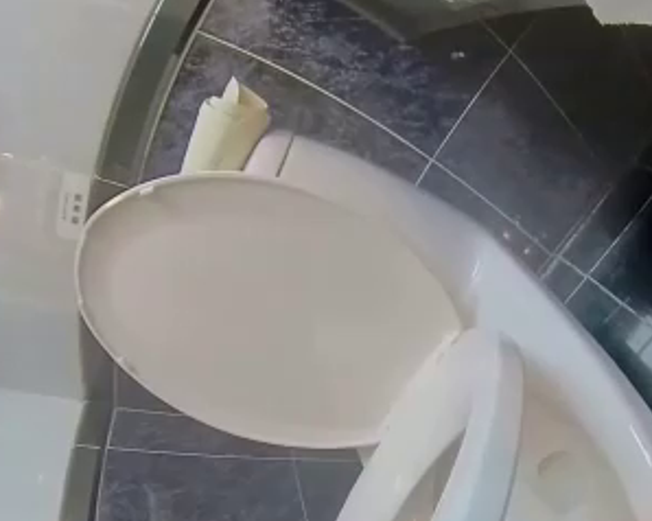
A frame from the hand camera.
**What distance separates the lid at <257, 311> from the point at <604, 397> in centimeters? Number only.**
37.9

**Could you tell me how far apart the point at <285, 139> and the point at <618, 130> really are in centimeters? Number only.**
67.0

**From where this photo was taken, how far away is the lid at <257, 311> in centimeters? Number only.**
40.3

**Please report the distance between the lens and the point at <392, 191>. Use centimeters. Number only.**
44.4

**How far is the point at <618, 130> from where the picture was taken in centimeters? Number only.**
56.7

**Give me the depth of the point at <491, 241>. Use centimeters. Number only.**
43.5

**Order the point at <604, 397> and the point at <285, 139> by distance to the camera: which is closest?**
point at <604, 397>

